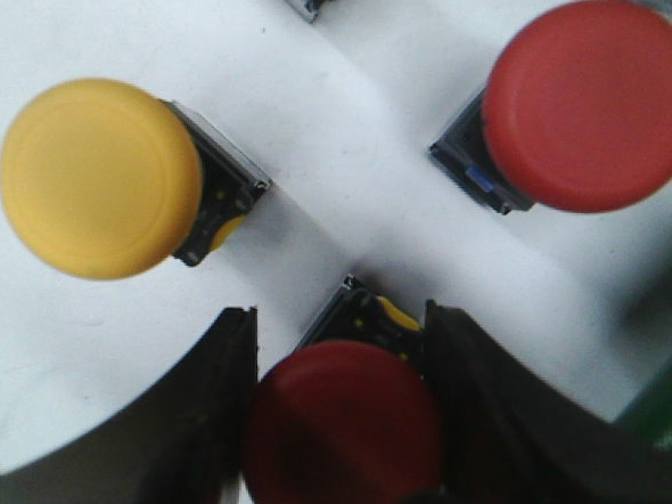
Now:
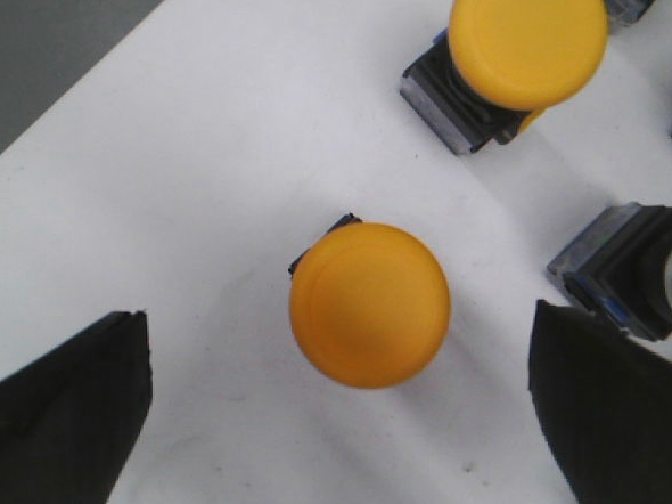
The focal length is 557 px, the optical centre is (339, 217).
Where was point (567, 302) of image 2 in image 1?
[456, 185]
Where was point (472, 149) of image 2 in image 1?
[308, 7]
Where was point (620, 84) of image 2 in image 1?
out of view
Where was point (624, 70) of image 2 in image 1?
out of view
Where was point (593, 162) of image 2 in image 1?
[478, 13]
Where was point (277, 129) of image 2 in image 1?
[99, 15]
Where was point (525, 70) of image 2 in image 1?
out of view
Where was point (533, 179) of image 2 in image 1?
[406, 42]
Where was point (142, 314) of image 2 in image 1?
on the gripper
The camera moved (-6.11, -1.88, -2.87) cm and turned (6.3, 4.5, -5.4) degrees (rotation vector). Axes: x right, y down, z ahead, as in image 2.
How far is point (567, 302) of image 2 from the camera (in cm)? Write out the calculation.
Match in image 1: (456, 185)
Lens distortion: small
Without the rotation = (456, 185) rotated by (-6.3, -4.5, 5.4) degrees = (411, 255)
Disparity in x = 411 - 567 = -156 px
Pixels from centre = 411 - 339 = 72 px
Depth = (focal length * move right - pixels from centre * move ahead) / disparity = (557 * (-6.11) - 72 * (-2.87)) / (-156) = (-3403.27 - (-206.64)) / (-156) = -3196.63 / (-156) = 20.5 cm
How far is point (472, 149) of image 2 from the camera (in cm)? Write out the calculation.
Match in image 1: (308, 7)
Lens distortion: small
Without the rotation = (308, 7) rotated by (-6.3, -4.5, 5.4) degrees = (282, 69)
Disparity in x = 282 - 472 = -190 px
Pixels from centre = 282 - 339 = -57 px
Depth = (focal length * move right - pixels from centre * move ahead) / disparity = (557 * (-6.11) - (-57) * (-2.87)) / (-190) = (-3403.27 - 163.59) / (-190) = -3566.86 / (-190) = 18.8 cm
